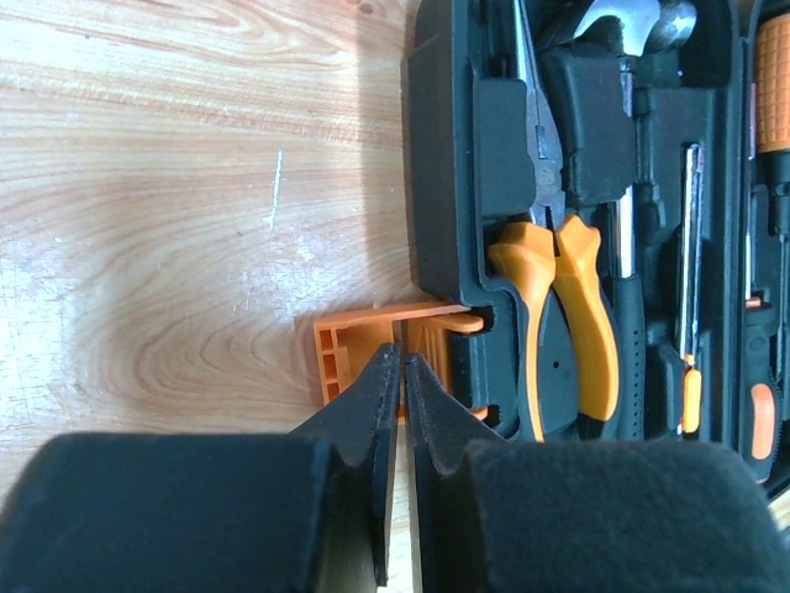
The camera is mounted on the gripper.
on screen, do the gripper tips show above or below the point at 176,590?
above
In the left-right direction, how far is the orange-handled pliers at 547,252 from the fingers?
4.7 cm to the right
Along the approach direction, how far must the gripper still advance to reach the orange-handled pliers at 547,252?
3.1 cm
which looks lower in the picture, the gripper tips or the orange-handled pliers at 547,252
the gripper tips
